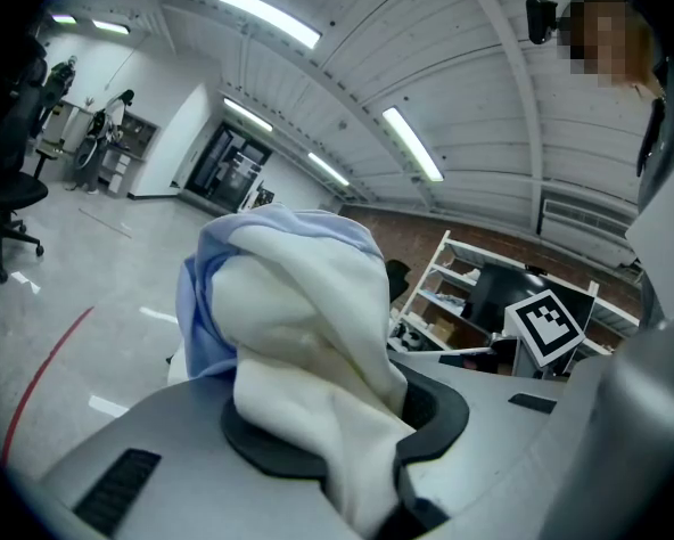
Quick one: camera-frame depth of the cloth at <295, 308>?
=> 0.07 metres.
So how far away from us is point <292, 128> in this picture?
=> 3.32 metres.
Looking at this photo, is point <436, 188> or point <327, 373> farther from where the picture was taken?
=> Point <436, 188>.
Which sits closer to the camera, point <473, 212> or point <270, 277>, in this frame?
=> Point <270, 277>.
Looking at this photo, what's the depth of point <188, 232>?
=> 2.43 metres.
